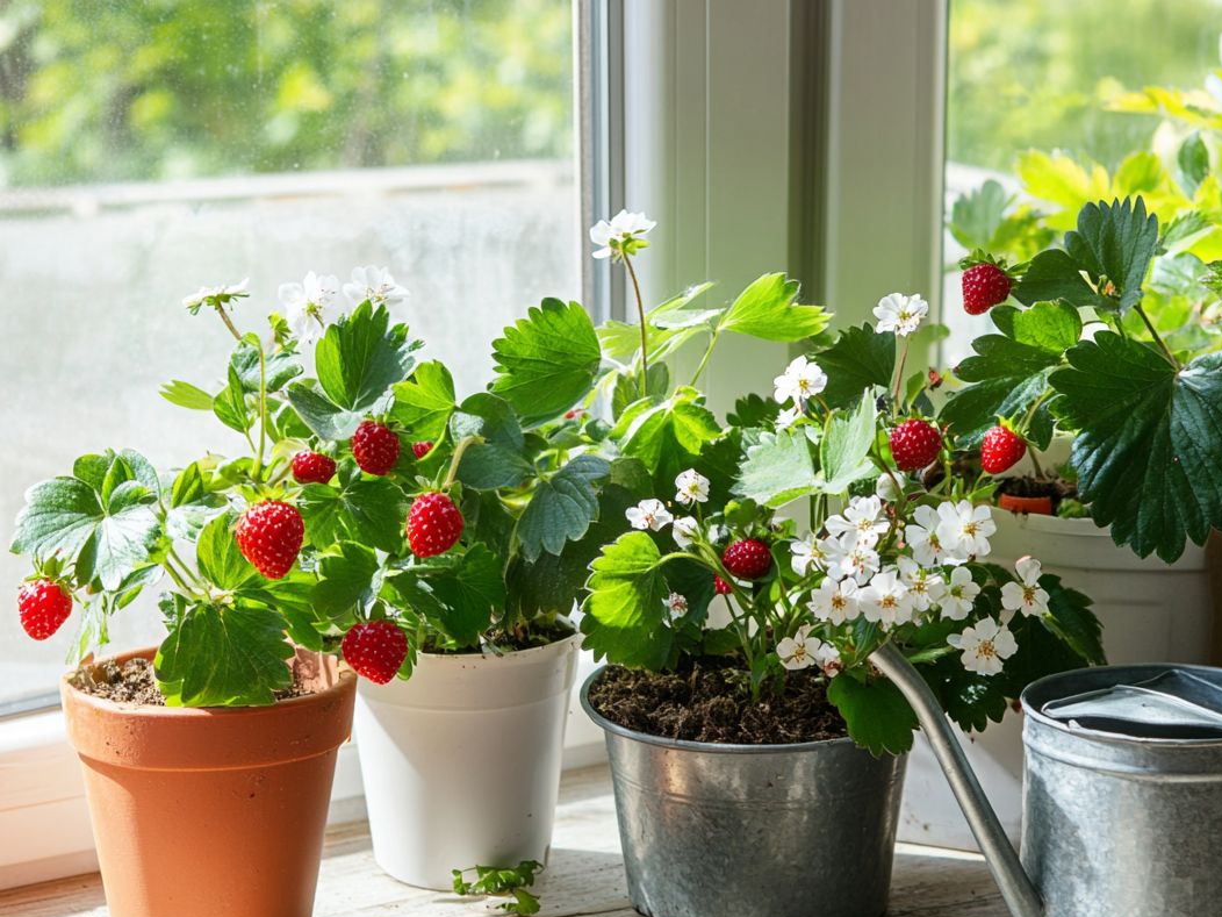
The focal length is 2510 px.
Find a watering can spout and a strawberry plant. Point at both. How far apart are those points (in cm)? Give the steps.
Watering can spout: pixel (970, 800), depth ~ 111.0 cm
Strawberry plant: pixel (856, 539), depth ~ 111.1 cm
Offset across the image ~ 12.6 cm
Depth offset = 111.1 - 111.0 = 0.1 cm
Straight-line distance = sqrt(offset across the image**2 + depth offset**2) = sqrt(12.6**2 + 0.1**2) = 12.6 cm
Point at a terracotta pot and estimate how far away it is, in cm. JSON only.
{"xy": [211, 818], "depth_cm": 112.2}
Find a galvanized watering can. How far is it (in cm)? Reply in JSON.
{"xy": [1159, 832], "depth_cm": 107.5}
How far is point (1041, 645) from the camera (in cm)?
120.4
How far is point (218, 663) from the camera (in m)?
1.097
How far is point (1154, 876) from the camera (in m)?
1.081
